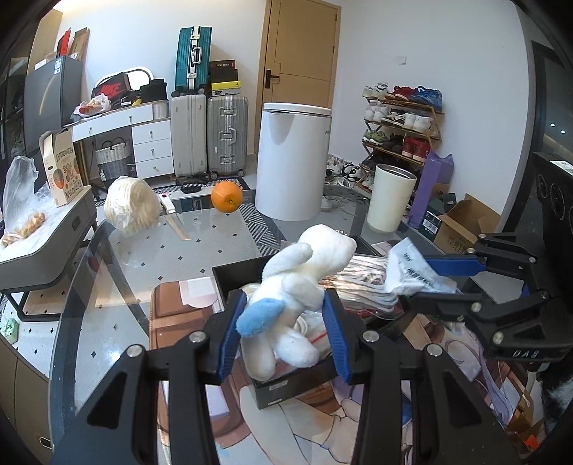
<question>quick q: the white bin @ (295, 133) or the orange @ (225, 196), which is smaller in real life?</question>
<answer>the orange</answer>
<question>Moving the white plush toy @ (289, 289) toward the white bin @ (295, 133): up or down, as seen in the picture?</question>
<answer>up</answer>
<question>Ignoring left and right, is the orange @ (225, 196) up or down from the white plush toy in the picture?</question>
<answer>up</answer>
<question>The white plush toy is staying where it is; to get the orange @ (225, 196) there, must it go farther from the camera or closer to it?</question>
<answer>closer</answer>
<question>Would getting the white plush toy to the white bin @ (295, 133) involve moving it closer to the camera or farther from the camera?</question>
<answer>farther</answer>
